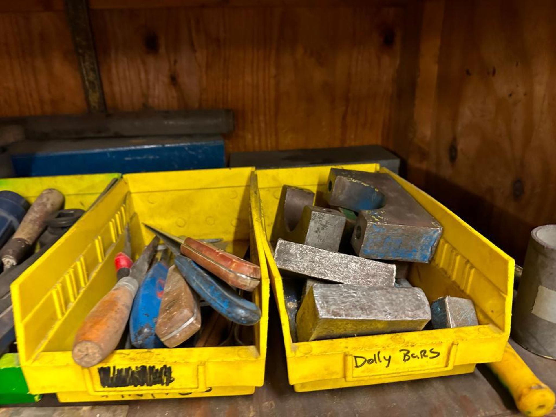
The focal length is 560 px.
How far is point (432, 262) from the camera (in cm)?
53.7
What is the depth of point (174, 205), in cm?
66.1
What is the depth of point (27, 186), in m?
0.635
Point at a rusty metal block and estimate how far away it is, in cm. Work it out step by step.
Position in the image: (360, 311)
Opposite edges: (297, 316), (429, 307)
Span in the image = sqrt((429 - 297)**2 + (316 - 307)**2) = 132 px
True span ~ 10.2 cm
Depth = focal length * true span / span in the image = 560 * 10.2 / 132 = 43.3 cm
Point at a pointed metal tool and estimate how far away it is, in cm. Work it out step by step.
Position in the image: (219, 261)
Opposite edges: (143, 223), (259, 282)
Span in the image = sqrt((259 - 143)**2 + (282 - 223)**2) = 130 px
True span ~ 10.2 cm
Depth = focal length * true span / span in the image = 560 * 10.2 / 130 = 43.9 cm
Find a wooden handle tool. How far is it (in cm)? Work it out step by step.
Position in the image: (111, 315)
Opposite edges: (79, 364), (157, 238)
Span in the image = sqrt((157 - 79)**2 + (364 - 238)**2) = 148 px
True span ~ 10.9 cm
Depth = focal length * true span / span in the image = 560 * 10.9 / 148 = 41.2 cm
